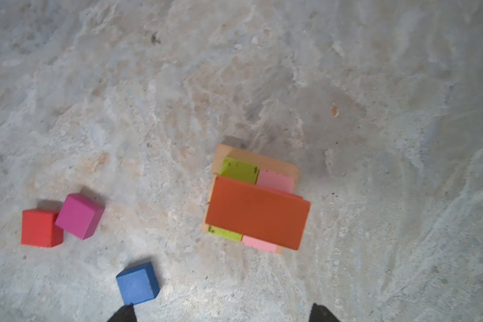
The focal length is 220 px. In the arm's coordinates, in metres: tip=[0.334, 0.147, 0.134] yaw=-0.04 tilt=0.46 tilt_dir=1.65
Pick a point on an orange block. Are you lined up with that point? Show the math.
Orange block: pixel (264, 213)
Going straight down, the gripper lands at: (226, 246)
Error right in the picture: about 0.026 m
Error up in the picture: about 0.037 m
Picture right, in the arm's axes = (cos(yaw), sin(yaw)) = (cos(-0.04), sin(-0.04)) = (0.999, -0.040)
Picture up, in the arm's axes = (-sin(yaw), cos(yaw)) = (0.040, 0.999)
Move = error right * picture right + error up * picture up = 0.026 * (0.999, -0.040) + 0.037 * (0.040, 0.999) = (0.027, 0.036) m
New position = tip + move = (0.334, 0.147) + (0.027, 0.036) = (0.361, 0.183) m
Length of the move = sqrt(0.027^2 + 0.036^2) = 0.045 m
Lined up (within 0.02 m)? 0.045 >= 0.02, so no
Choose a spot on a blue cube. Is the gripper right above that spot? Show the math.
Blue cube: pixel (138, 285)
Going straight down, the gripper lands at: (226, 246)
Error right in the picture: about -0.081 m
Error up in the picture: about -0.031 m
Picture right, in the arm's axes = (cos(yaw), sin(yaw)) = (cos(-0.04), sin(-0.04)) = (0.999, -0.040)
Picture up, in the arm's axes = (-sin(yaw), cos(yaw)) = (0.040, 0.999)
Move = error right * picture right + error up * picture up = -0.081 * (0.999, -0.040) + (-0.031) * (0.040, 0.999) = (-0.082, -0.028) m
New position = tip + move = (0.334, 0.147) + (-0.082, -0.028) = (0.252, 0.119) m
Length of the move = sqrt((-0.082)^2 + (-0.028)^2) = 0.087 m
Lined up (within 0.02 m)? 0.087 >= 0.02, so no
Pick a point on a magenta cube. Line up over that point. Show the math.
Magenta cube: pixel (81, 212)
Going straight down, the gripper lands at: (226, 246)
Error right in the picture: about -0.132 m
Error up in the picture: about 0.033 m
Picture right, in the arm's axes = (cos(yaw), sin(yaw)) = (cos(-0.04), sin(-0.04)) = (0.999, -0.040)
Picture up, in the arm's axes = (-sin(yaw), cos(yaw)) = (0.040, 0.999)
Move = error right * picture right + error up * picture up = -0.132 * (0.999, -0.040) + 0.033 * (0.040, 0.999) = (-0.131, 0.038) m
New position = tip + move = (0.334, 0.147) + (-0.131, 0.038) = (0.203, 0.185) m
Length of the move = sqrt((-0.131)^2 + 0.038^2) = 0.136 m
Already lined up (within 0.02 m)? 0.136 >= 0.02, so no
